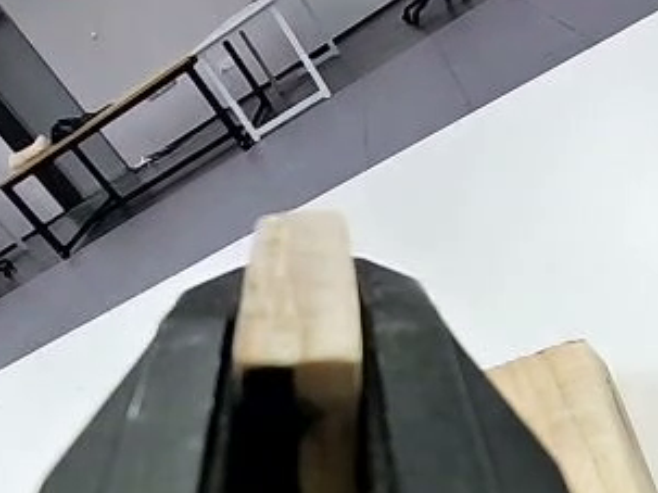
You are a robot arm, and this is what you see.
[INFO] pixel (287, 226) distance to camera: 91 mm
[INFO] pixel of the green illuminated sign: Not in view
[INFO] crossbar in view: YES
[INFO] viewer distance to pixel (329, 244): 87 mm
